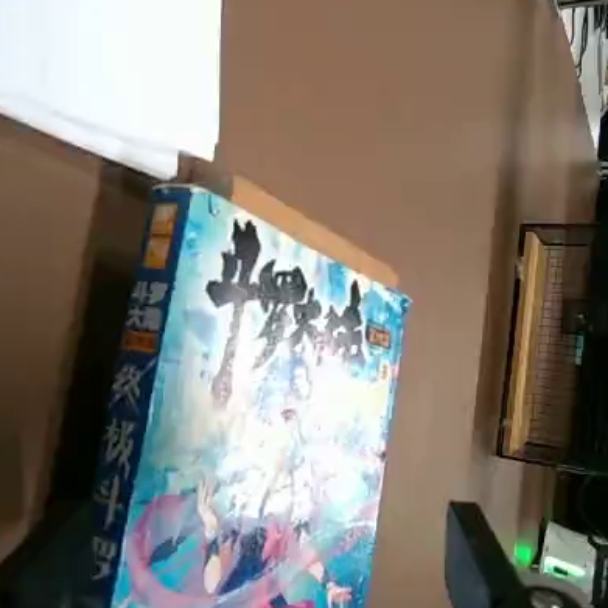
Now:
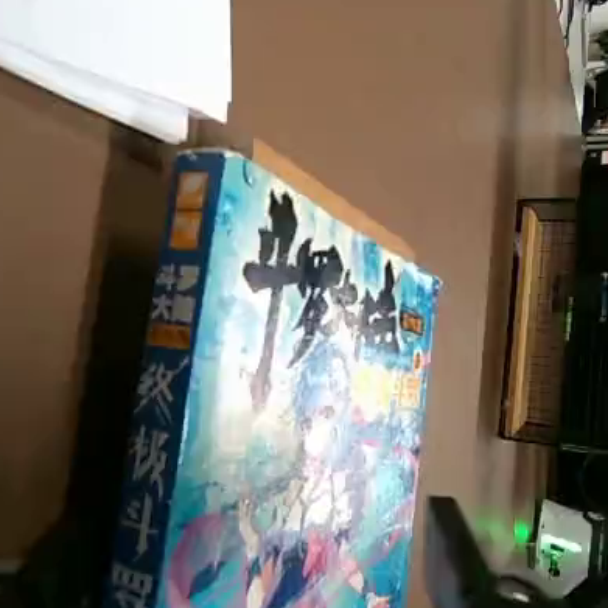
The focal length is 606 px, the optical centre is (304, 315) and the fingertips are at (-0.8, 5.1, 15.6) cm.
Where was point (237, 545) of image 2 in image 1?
[196, 524]
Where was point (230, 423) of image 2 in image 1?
[192, 418]
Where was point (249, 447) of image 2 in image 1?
[209, 439]
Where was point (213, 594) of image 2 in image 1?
[172, 565]
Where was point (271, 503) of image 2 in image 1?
[229, 491]
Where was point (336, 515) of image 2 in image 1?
[296, 508]
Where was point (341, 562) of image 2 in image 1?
[301, 550]
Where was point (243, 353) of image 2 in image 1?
[205, 358]
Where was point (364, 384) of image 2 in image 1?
[327, 391]
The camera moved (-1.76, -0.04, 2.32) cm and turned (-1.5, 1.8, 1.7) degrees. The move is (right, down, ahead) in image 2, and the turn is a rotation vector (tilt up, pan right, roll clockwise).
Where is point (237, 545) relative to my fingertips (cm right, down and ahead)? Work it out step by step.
In image 1: (196, 524)
Lens distortion: small
Without the rotation = (196, 524) rotated by (1.5, -1.8, -1.7) degrees = (183, 511)
Shift in x = 183 - 237 = -54 px
Pixels from centre = 183 - 304 = -121 px
Depth = (focal length * move right - pixels from centre * move ahead) / shift = (606 * (-1.76) - (-121) * 2.32) / (-54) = (-1066.56 - (-280.72)) / (-54) = -785.84 / (-54) = 14.6 cm
Right of the camera = (x - centre x) * depth / focal length = (237 - 304) * 14.6 / 606 = -1.6 cm
Down from the camera = (y - centre y) * depth / focal length = (545 - 315) * 14.6 / 606 = 5.5 cm
Offset = (right, down, depth) - fingertips = (-1.6, 5.5, 14.6) - (-0.8, 5.1, 15.6) = (-0.8, 0.4, -1.0) cm
Is that point where the fingertips would close? yes
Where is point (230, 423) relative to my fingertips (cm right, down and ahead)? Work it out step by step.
In image 1: (192, 418)
Lens distortion: small
Without the rotation = (192, 418) rotated by (1.5, -1.8, -1.7) degrees = (176, 406)
Shift in x = 176 - 230 = -54 px
Pixels from centre = 176 - 304 = -128 px
Depth = (focal length * move right - pixels from centre * move ahead) / shift = (606 * (-1.76) - (-128) * 2.32) / (-54) = (-1066.56 - (-296.96)) / (-54) = -769.6 / (-54) = 14.3 cm
Right of the camera = (x - centre x) * depth / focal length = (230 - 304) * 14.3 / 606 = -1.7 cm
Down from the camera = (y - centre y) * depth / focal length = (423 - 315) * 14.3 / 606 = 2.5 cm
Offset = (right, down, depth) - fingertips = (-1.7, 2.5, 14.3) - (-0.8, 5.1, 15.6) = (-0.9, -2.6, -1.3) cm
Is that point where the fingertips would close? no
